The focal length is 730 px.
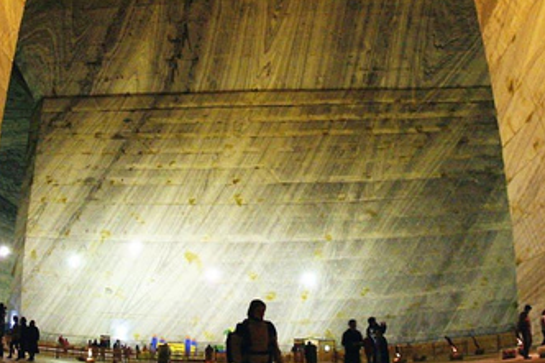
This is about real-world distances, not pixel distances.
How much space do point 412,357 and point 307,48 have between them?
7.23 metres

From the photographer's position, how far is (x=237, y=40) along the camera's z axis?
17.2 m

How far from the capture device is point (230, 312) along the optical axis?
16504 mm

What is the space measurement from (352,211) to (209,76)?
463cm

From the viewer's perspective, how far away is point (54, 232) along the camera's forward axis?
17.0 m

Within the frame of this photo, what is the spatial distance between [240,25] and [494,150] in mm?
6655

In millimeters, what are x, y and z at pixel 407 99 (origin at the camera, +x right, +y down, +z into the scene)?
(3255, -1989, 17459)

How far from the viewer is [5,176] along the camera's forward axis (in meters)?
23.3

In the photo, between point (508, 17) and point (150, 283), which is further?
point (150, 283)

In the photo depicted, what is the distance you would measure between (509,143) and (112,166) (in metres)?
9.82

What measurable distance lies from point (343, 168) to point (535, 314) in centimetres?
732

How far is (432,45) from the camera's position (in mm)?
17261

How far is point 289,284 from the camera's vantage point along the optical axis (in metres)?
16.6

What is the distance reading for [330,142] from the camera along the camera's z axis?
17150mm

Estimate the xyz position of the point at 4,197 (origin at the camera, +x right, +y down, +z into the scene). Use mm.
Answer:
(-8374, 466, 23050)

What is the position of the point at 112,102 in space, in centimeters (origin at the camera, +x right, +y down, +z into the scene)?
(-387, -192, 1759)

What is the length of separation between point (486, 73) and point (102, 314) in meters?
10.5

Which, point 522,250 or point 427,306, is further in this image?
point 427,306

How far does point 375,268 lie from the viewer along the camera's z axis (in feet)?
54.4

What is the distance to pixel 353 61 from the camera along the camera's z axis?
1734cm

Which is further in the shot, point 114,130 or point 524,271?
point 114,130
